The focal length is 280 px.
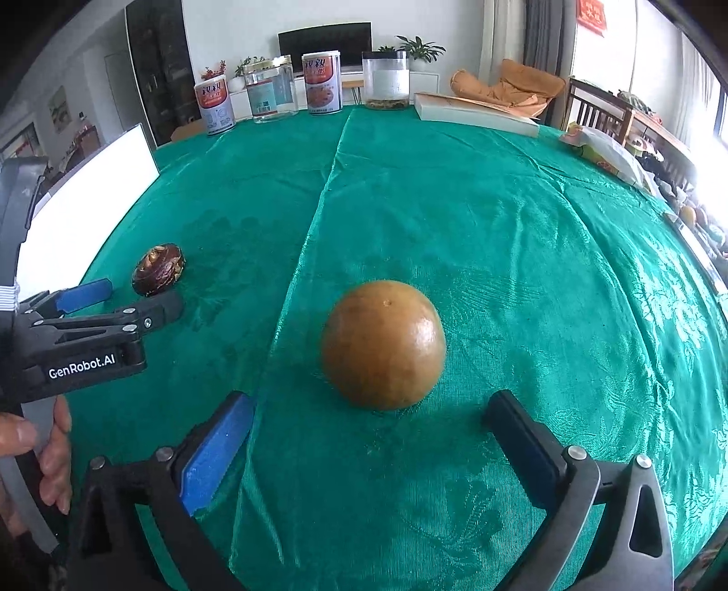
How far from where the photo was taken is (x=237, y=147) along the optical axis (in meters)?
0.322

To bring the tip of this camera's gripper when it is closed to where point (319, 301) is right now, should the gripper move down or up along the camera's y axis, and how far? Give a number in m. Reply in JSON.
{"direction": "up", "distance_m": 0.043}

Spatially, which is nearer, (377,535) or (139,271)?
(377,535)

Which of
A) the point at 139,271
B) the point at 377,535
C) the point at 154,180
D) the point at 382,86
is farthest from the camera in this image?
the point at 382,86

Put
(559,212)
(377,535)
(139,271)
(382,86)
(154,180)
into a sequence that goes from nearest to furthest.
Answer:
(377,535) < (139,271) < (559,212) < (154,180) < (382,86)

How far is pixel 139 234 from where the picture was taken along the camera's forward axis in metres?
0.212

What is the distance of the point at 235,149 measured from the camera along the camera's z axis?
0.318 metres

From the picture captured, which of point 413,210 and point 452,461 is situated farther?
point 413,210

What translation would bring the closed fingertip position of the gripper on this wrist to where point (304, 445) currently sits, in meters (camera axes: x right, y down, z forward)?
(-0.028, 0.018, -0.025)

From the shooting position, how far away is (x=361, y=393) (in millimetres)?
92

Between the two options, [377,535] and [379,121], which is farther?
[379,121]

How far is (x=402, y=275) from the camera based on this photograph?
0.158 m

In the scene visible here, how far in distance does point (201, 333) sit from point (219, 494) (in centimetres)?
8.9

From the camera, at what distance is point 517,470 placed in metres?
0.076

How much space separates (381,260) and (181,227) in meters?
0.191

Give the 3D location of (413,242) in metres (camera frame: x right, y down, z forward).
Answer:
(0.029, -0.045, 0.174)

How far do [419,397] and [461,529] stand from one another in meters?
0.059

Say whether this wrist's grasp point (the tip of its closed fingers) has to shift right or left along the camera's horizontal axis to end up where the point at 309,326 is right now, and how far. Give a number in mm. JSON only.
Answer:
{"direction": "left", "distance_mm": 31}

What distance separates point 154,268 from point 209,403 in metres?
0.105

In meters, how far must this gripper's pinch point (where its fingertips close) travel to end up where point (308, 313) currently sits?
0.051

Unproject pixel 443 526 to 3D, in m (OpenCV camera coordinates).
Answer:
(0.029, 0.082, 0.082)

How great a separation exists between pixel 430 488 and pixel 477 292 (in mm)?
105

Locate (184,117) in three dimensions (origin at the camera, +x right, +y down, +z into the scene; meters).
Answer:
(-2.032, -2.164, 2.020)

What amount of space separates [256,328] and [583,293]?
8.01 inches

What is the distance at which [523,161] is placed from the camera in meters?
0.267

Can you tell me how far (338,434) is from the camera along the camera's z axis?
10.7cm

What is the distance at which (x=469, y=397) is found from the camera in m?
0.114
